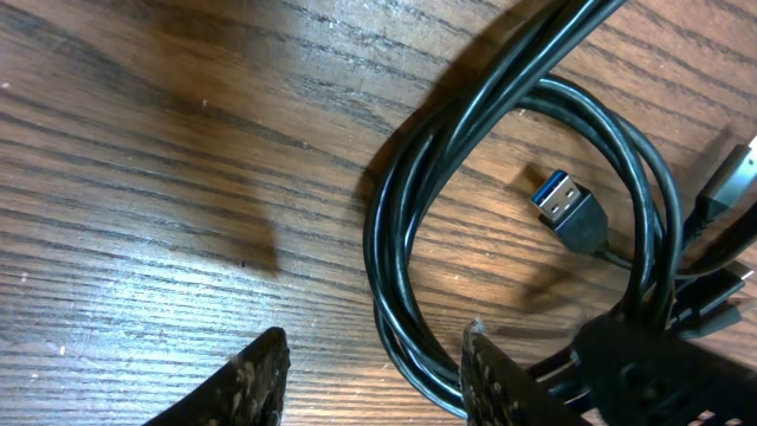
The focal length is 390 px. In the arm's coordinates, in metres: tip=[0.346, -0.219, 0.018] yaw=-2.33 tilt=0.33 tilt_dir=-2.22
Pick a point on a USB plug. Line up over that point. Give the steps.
USB plug: at (574, 217)
Spot straight below the gripper: (349, 290)
Gap right in the image ≈ 0.066 m
Gap up in the image ≈ 0.023 m
Image right, in the arm's axes = (cos(yaw), sin(yaw)) = (cos(-2.33), sin(-2.33)) = (-0.688, -0.725)
Image up, in the arm's axes = (-sin(yaw), cos(yaw)) = (0.725, -0.688)
Move = gap right × image right + gap up × image up = 0.066 × (-0.688, -0.725) + 0.023 × (0.725, -0.688) = (-0.029, -0.064) m
New position = tip + move = (0.346, -0.219) + (-0.029, -0.064) = (0.317, -0.283) m
Distance to move = √((-0.029)² + (-0.064)²) = 0.070 m
Lined up already (within 0.02 m)? 0.070 ≥ 0.02, so no
